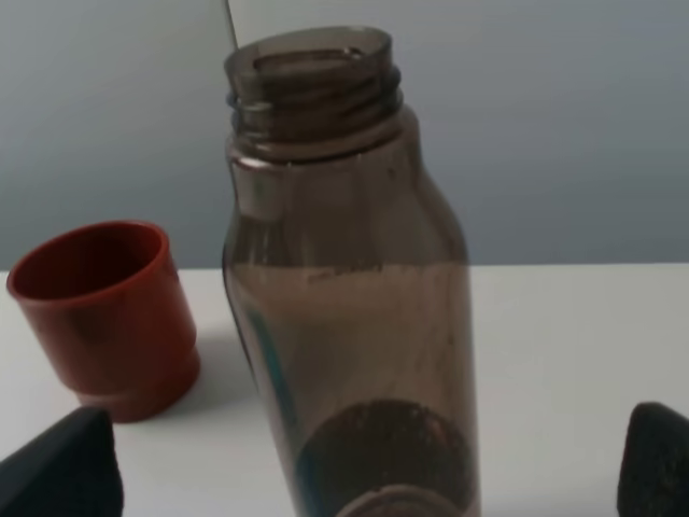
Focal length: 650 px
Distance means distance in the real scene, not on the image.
| line length the point at (x=171, y=456) to the point at (x=154, y=234) | 11 centimetres |
| range to the point at (x=673, y=447) | 11 centimetres |
| viewer distance to the point at (x=486, y=469) | 30 centimetres |
| farther of the point at (x=17, y=462) and the point at (x=171, y=456) | the point at (x=171, y=456) |
